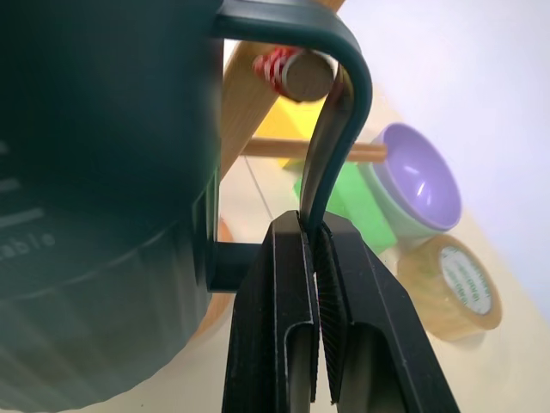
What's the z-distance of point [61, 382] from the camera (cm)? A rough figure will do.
roughly 8 cm
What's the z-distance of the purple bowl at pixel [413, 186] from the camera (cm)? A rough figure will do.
roughly 40 cm
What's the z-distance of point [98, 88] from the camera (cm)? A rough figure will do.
roughly 5 cm
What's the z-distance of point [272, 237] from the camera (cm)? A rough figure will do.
roughly 8 cm
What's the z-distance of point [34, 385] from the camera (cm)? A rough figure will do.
roughly 8 cm
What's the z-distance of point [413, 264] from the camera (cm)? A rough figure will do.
roughly 35 cm
